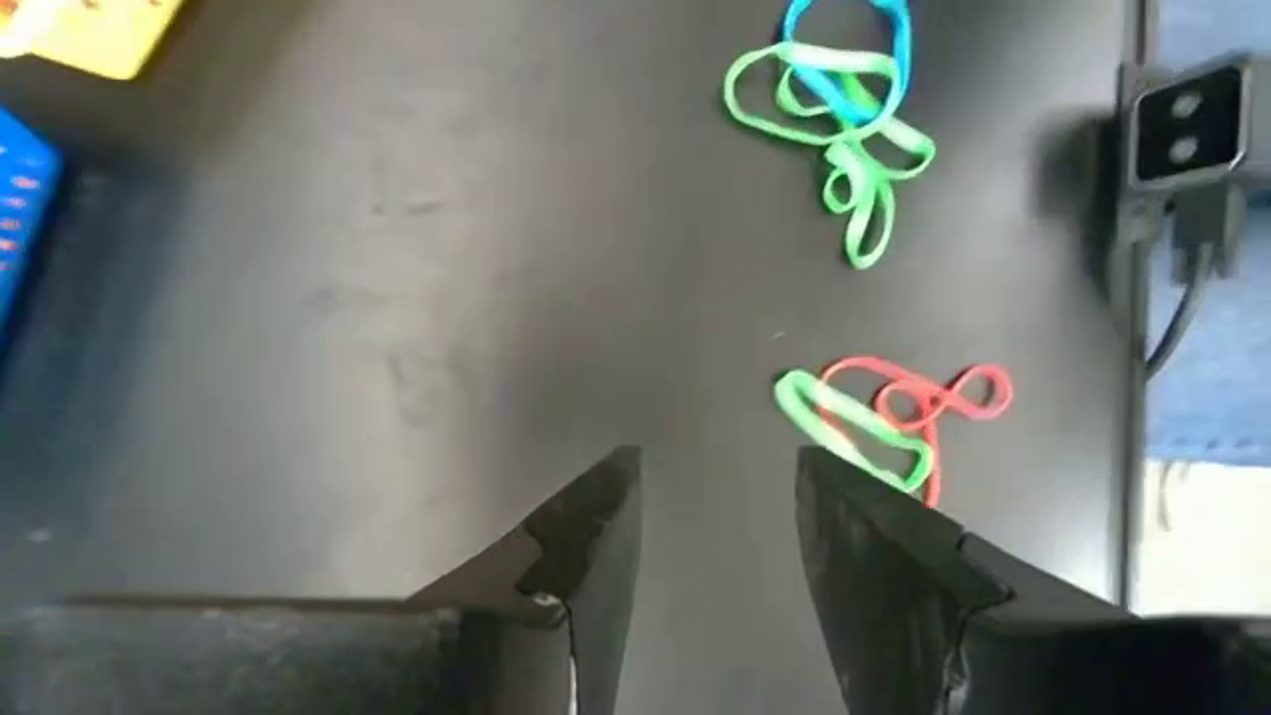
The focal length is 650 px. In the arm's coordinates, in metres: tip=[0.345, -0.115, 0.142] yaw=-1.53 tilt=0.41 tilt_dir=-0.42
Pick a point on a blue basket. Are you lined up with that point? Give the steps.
Blue basket: pixel (24, 189)
Where the gripper would land: (599, 418)
Error right in the picture ~ -0.186 m
Error up in the picture ~ 0.076 m
Picture right, in the arm's axes = (cos(yaw), sin(yaw)) = (cos(-1.53), sin(-1.53)) = (0.041, -0.999)
Picture up, in the arm's axes = (-sin(yaw), cos(yaw)) = (0.999, 0.041)
Move = error right * picture right + error up * picture up = -0.186 * (0.041, -0.999) + 0.076 * (0.999, 0.041) = (0.068, 0.189) m
Goal = tip + move = (0.345, -0.115) + (0.068, 0.189) = (0.413, 0.074) m
Length of the move = sqrt(0.068**2 + 0.189**2) = 0.201 m
Lined up (within 0.02 m)? 0.201 >= 0.02, so no
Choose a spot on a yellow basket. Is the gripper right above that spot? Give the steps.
Yellow basket: pixel (100, 36)
Where the gripper would land: (599, 418)
Error right in the picture ~ -0.158 m
Error up in the picture ~ 0.122 m
Picture right, in the arm's axes = (cos(yaw), sin(yaw)) = (cos(-1.53), sin(-1.53)) = (0.041, -0.999)
Picture up, in the arm's axes = (-sin(yaw), cos(yaw)) = (0.999, 0.041)
Move = error right * picture right + error up * picture up = -0.158 * (0.041, -0.999) + 0.122 * (0.999, 0.041) = (0.115, 0.163) m
Goal = tip + move = (0.345, -0.115) + (0.115, 0.163) = (0.460, 0.048) m
Length of the move = sqrt(0.115**2 + 0.163**2) = 0.199 m
Lined up (within 0.02 m)? 0.199 >= 0.02, so no
